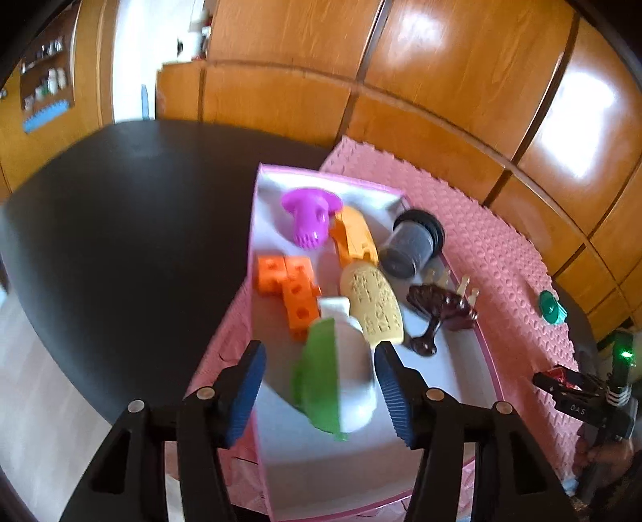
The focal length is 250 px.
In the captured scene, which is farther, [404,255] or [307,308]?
[404,255]

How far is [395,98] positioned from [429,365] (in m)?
0.48

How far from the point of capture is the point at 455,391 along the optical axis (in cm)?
17.2

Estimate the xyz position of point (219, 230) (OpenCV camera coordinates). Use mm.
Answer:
(-109, -54, 250)

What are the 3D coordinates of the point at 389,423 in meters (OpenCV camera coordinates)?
(0.048, 0.098, 0.145)

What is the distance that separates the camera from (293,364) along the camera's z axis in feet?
0.51

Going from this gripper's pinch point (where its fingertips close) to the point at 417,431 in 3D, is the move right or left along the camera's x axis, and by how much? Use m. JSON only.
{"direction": "right", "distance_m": 0.031}

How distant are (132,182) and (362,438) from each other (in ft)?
1.43

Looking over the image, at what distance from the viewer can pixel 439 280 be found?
17.2 centimetres

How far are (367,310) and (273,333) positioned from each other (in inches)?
2.62

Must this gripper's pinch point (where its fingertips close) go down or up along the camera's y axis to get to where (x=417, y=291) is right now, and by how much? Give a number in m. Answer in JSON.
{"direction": "up", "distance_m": 0.027}

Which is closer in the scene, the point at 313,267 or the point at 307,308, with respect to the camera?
the point at 307,308

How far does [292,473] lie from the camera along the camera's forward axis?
0.11 m

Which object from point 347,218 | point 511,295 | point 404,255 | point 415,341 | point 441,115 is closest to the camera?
point 415,341

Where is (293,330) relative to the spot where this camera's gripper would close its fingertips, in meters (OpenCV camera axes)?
(-0.017, -0.003, 0.026)

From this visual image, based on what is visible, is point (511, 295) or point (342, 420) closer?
point (342, 420)

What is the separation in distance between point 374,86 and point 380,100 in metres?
0.03

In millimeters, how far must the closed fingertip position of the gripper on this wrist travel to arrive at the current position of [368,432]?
73

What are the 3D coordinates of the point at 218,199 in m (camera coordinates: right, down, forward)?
(-0.129, -0.103, 0.285)

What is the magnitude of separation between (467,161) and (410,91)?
0.635 ft

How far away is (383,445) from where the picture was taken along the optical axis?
0.440 feet

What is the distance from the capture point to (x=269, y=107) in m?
0.45

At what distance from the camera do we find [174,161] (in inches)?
13.29

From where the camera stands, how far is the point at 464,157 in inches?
16.48

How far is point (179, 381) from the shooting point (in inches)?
5.82

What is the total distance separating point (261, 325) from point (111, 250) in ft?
0.68

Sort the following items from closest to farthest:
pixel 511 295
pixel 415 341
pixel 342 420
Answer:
pixel 342 420 < pixel 415 341 < pixel 511 295
